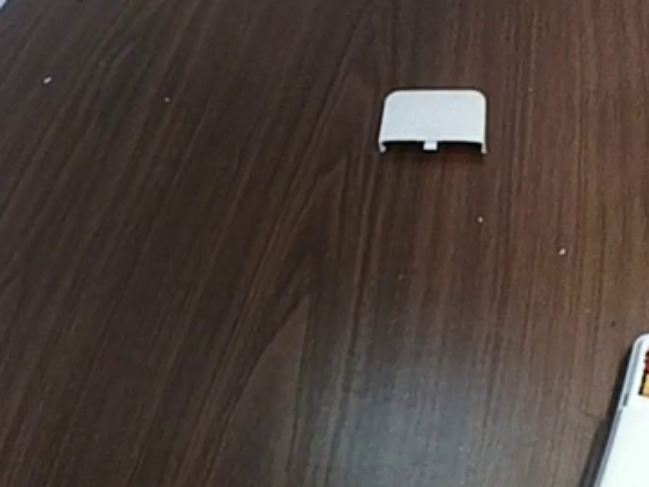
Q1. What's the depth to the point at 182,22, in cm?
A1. 42.7cm

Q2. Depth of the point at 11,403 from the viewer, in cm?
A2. 29.5cm

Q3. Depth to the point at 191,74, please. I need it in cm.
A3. 39.0cm

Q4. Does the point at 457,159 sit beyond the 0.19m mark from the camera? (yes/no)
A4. yes

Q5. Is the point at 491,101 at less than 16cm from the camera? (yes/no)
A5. no

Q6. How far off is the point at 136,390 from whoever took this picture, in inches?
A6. 11.1in

